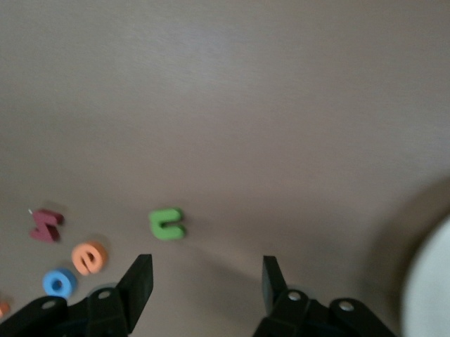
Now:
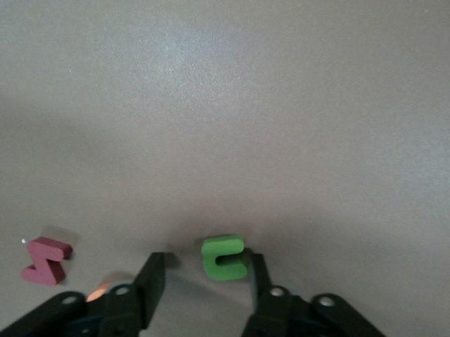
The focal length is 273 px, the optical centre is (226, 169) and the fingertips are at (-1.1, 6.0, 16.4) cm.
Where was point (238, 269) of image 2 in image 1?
[175, 232]
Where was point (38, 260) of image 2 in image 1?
[40, 225]
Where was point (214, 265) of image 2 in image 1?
[160, 229]
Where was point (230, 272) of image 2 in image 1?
[170, 233]
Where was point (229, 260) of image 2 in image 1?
[169, 225]
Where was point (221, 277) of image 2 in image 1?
[164, 237]
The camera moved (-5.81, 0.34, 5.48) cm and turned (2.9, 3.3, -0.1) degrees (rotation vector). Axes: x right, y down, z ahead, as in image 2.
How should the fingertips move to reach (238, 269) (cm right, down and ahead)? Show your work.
In image 1: (175, 232)
Lens distortion: small
With the camera's turn undone = (175, 232) rotated by (-2.9, -3.3, 0.1) degrees = (158, 248)
Parallax in x = 158 - 238 = -80 px
Pixels from centre = 158 - 226 = -68 px
Depth = (focal length * move right - pixels from centre * move ahead) / parallax = (273 * (-5.81) - (-68) * 5.48) / (-80) = (-1586.13 - (-372.64)) / (-80) = -1213.49 / (-80) = 15.2 cm
Right of the camera = (x - centre x) * depth / focal length = (238 - 226) * 15.2 / 273 = 0.7 cm
Down from the camera = (y - centre y) * depth / focal length = (269 - 169) * 15.2 / 273 = 5.6 cm
From the fingertips = (right, down, depth) - fingertips = (0.7, 5.6, 15.2) - (-1.1, 6.0, 16.4) = (1.8, -0.4, -1.2) cm
If I closed now, would that point be between the fingertips? yes
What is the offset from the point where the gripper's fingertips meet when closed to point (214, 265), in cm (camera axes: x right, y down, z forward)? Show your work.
In image 1: (160, 229)
Lens distortion: small
With the camera's turn undone = (160, 229) rotated by (-2.9, -3.3, 0.1) degrees = (142, 245)
Parallax in x = 142 - 214 = -72 px
Pixels from centre = 142 - 226 = -84 px
Depth = (focal length * move right - pixels from centre * move ahead) / parallax = (273 * (-5.81) - (-84) * 5.48) / (-72) = (-1586.13 - (-460.32)) / (-72) = -1125.81 / (-72) = 15.6 cm
Right of the camera = (x - centre x) * depth / focal length = (214 - 226) * 15.6 / 273 = -0.7 cm
Down from the camera = (y - centre y) * depth / focal length = (265 - 169) * 15.6 / 273 = 5.5 cm
From the fingertips = (right, down, depth) - fingertips = (-0.7, 5.5, 15.6) - (-1.1, 6.0, 16.4) = (0.4, -0.5, -0.8) cm
If I closed now, would that point be between the fingertips? yes
